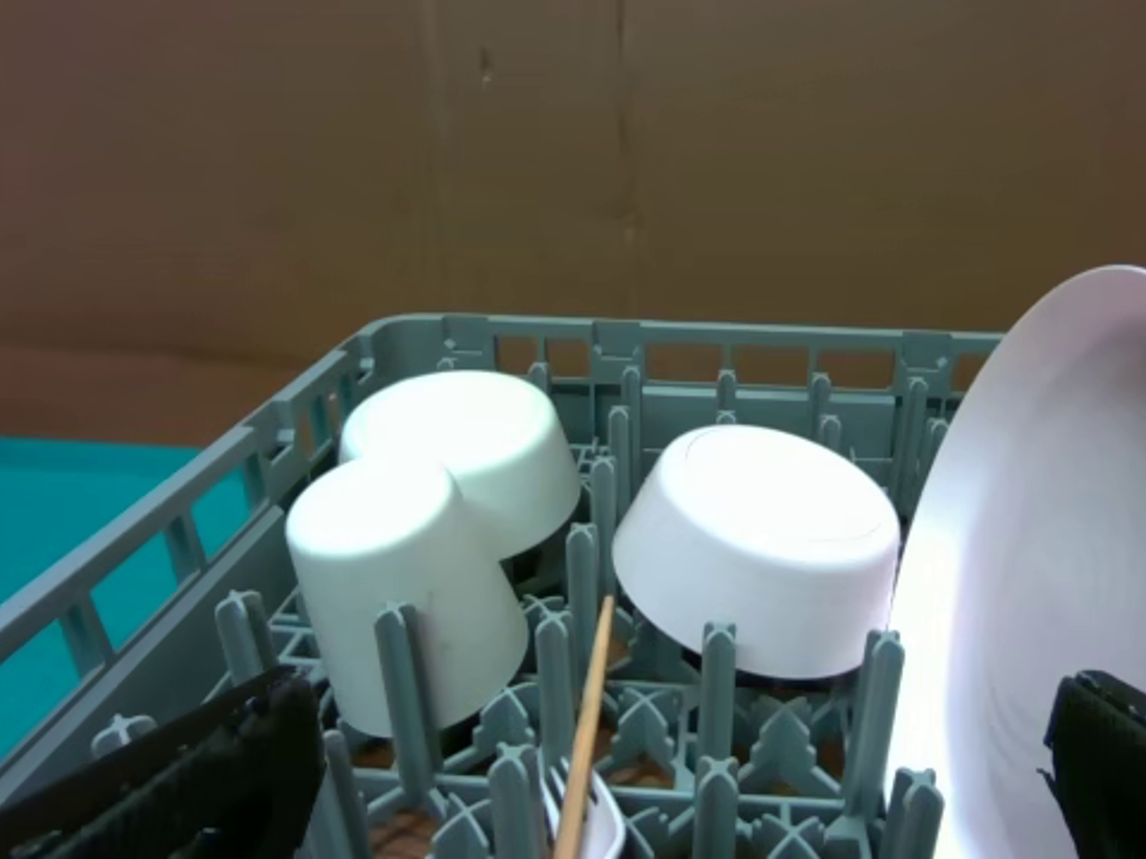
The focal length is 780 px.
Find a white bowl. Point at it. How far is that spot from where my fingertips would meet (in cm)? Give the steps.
Where the fingertips would meet: at (684, 710), depth ≈ 9.5 cm
White bowl: at (758, 533), depth ≈ 27.4 cm
Ahead = object depth - fingertip depth = 27.4 - 9.5 = 17.9 cm
Right of the fingertips ≈ 2.6 cm
Down from the fingertips ≈ 0.3 cm
Total distance = √(ahead² + right² + down²) = √(17.9² + 2.6² + 0.3²) = 18.1 cm
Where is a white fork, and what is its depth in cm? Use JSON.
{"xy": [605, 819], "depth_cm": 24.3}
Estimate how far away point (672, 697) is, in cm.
30.0
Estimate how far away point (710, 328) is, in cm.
46.1
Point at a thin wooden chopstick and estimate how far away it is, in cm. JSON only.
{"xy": [578, 776], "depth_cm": 24.5}
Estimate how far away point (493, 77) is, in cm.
56.4
